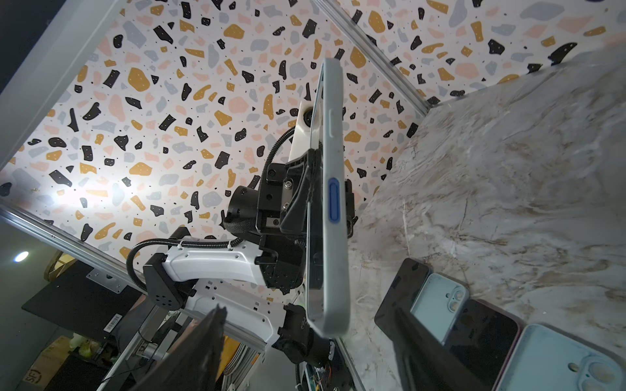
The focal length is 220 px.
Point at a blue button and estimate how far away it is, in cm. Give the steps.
Position in the image: (333, 183)
Opposite edges: (334, 177), (334, 223)
Apparent size = 223 - 177 = 46 px
True size ≈ 2.1 cm
Distance = focal length * true size / apparent size = 220 * 2.1 / 46 = 10.0 cm
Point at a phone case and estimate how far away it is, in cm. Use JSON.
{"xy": [442, 297], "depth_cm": 37.5}
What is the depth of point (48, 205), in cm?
64.3
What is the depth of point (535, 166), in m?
0.374
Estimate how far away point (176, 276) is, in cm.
38.3
